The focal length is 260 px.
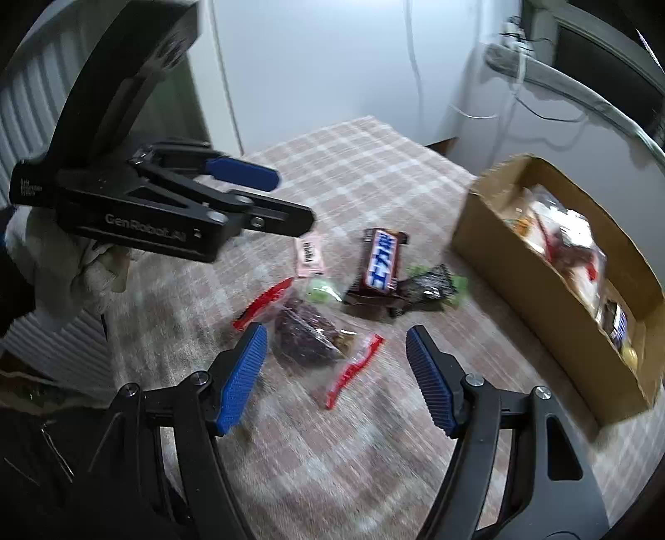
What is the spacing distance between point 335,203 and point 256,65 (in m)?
0.235

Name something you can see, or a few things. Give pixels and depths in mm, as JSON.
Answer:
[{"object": "red-edged bag", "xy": [309, 334], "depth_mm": 145}]

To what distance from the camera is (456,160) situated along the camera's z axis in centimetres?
70.3

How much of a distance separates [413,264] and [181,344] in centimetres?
19.7

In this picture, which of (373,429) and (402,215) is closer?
(373,429)

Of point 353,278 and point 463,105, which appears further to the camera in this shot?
point 463,105

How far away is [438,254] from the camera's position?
210 mm

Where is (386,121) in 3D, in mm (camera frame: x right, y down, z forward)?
(107, -292, 463)

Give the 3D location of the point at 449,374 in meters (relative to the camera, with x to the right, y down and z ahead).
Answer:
(0.041, 0.039, 0.078)

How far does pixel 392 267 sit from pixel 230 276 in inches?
5.17

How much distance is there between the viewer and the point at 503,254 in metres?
0.157

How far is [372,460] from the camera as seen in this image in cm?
11.7

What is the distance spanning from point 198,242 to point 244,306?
0.349 feet

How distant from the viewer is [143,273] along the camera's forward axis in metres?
0.207

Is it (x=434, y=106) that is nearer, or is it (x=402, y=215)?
(x=402, y=215)

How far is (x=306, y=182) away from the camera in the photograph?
278mm

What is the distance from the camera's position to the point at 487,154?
0.593 metres

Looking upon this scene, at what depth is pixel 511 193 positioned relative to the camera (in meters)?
0.236
